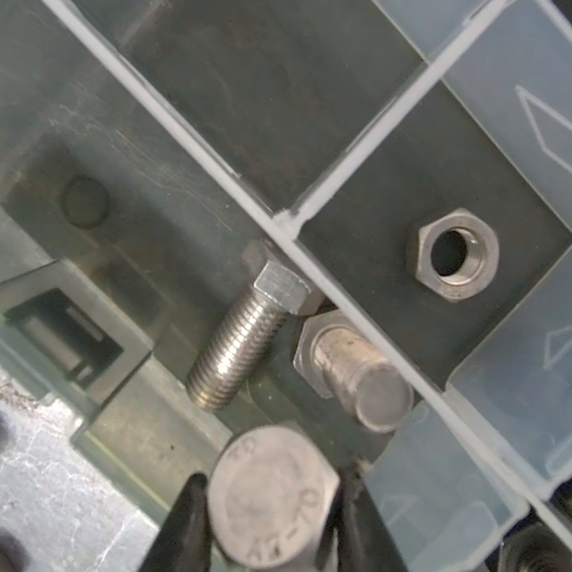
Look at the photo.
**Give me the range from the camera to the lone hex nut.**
140 mm

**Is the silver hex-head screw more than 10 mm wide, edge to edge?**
yes

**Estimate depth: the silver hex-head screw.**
78 mm

